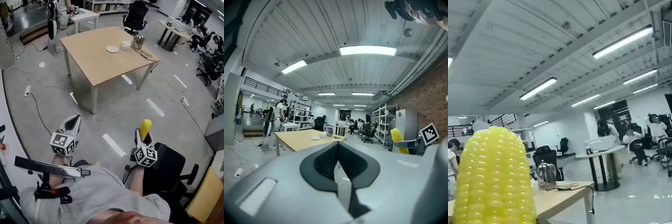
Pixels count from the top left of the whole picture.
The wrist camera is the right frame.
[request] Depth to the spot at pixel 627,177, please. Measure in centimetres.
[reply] approx. 333.9 centimetres
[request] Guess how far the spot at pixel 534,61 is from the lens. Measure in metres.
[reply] approx. 3.267 metres
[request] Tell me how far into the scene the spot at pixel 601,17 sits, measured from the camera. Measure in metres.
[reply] approx. 2.624 metres
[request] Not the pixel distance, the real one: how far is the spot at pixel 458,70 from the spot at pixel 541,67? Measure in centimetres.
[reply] approx. 175.6 centimetres
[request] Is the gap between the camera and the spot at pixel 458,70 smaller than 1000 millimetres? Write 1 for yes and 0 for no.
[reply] 0
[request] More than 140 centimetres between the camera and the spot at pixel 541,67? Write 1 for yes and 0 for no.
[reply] 1
